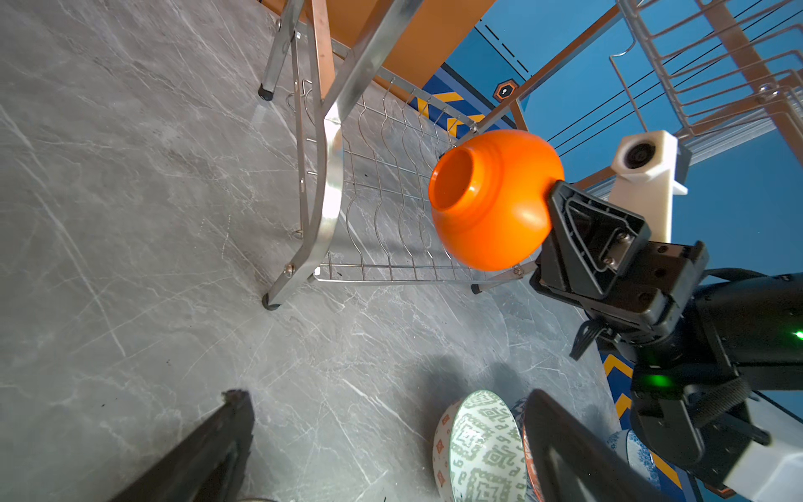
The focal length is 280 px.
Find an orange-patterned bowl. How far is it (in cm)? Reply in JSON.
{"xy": [494, 176], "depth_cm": 19.4}
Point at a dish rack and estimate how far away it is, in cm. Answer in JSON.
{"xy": [377, 142], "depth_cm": 42.5}
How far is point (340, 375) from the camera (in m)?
0.272
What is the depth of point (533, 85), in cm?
38.7
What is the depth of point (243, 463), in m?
0.086
